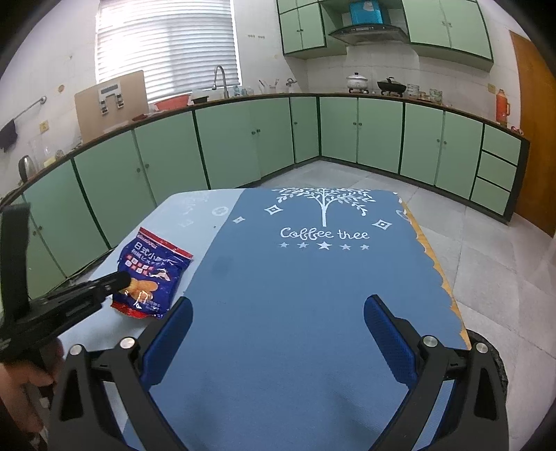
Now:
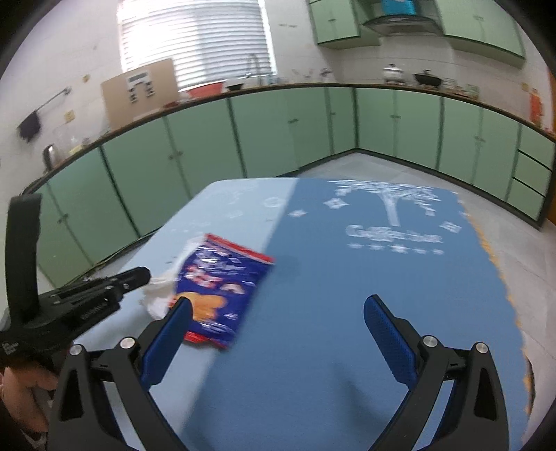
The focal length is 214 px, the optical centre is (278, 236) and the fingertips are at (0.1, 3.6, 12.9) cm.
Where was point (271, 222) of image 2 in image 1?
[217, 229]
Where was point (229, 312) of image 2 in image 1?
[162, 295]
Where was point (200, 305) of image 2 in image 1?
[139, 289]
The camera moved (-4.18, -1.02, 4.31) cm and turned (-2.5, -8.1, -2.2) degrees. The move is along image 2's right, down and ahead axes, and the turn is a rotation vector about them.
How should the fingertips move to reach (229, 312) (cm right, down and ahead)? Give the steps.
Match in image 1: (162, 295)
Lens distortion: too large to triangulate
Estimated depth ≈ 18.3 cm
Right of the camera ≈ -4.5 cm
Down from the camera ≈ 7.0 cm
Offset = (right, down, depth) - fingertips = (-4.5, 7.0, 18.3) - (0.1, 3.6, 12.9) = (-4.6, 3.4, 5.4) cm
Is that point where the fingertips would close? no
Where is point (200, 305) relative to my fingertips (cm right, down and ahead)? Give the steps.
Match in image 1: (139, 289)
Lens distortion: too large to triangulate
Estimated depth ≈ 18.3 cm
Right of the camera ≈ -7.3 cm
Down from the camera ≈ 6.5 cm
Offset = (right, down, depth) - fingertips = (-7.3, 6.5, 18.3) - (0.1, 3.6, 12.9) = (-7.4, 2.9, 5.4) cm
Is that point where the fingertips would close? no
